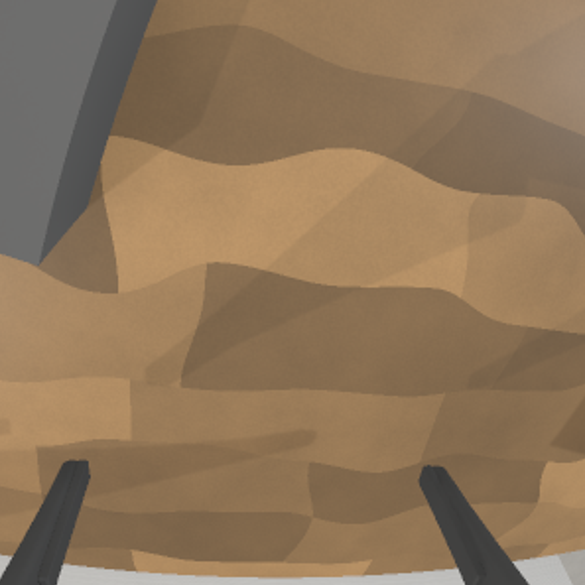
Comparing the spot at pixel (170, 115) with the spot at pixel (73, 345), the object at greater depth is the spot at pixel (73, 345).
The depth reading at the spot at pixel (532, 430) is 6 in.
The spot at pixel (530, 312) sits 5 in from the camera.
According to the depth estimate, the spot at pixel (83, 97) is 3 in from the camera.
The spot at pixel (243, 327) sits 5 in from the camera.
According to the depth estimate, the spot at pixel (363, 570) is 7 in from the camera.
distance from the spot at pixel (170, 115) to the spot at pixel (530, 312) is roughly 4 in
